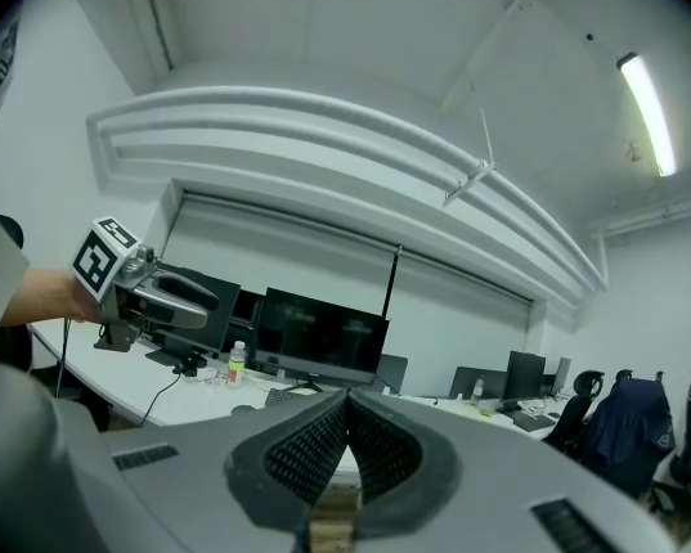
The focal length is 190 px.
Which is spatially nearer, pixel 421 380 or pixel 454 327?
pixel 421 380

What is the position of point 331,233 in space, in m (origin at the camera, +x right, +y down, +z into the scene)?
(-0.102, -0.311, 1.387)

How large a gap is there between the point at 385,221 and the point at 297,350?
948 mm

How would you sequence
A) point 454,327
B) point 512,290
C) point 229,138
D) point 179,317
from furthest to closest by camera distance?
point 512,290 → point 454,327 → point 229,138 → point 179,317

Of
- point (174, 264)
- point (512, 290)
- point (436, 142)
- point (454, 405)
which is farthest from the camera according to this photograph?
point (512, 290)

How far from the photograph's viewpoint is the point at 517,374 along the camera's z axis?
34.54 inches

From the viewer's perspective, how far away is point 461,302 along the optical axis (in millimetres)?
1497

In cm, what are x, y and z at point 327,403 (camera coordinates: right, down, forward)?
(-0.9, 6.3, 8.6)

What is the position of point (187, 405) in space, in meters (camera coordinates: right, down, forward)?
(-0.524, 0.408, 0.452)

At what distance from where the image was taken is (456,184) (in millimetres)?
979

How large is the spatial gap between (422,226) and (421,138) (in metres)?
0.664

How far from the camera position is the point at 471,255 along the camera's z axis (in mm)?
1349

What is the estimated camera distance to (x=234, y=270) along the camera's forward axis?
1242mm

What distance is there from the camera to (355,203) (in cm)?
126.9

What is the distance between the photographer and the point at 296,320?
865 millimetres

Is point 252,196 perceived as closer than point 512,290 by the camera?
Yes

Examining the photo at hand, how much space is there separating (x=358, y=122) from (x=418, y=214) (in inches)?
29.10

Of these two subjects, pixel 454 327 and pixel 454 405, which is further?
pixel 454 327

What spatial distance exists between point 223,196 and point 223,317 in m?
0.976

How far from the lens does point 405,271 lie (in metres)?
1.451

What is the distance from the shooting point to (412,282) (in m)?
1.446

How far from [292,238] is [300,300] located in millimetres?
623

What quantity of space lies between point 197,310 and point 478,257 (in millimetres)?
1697
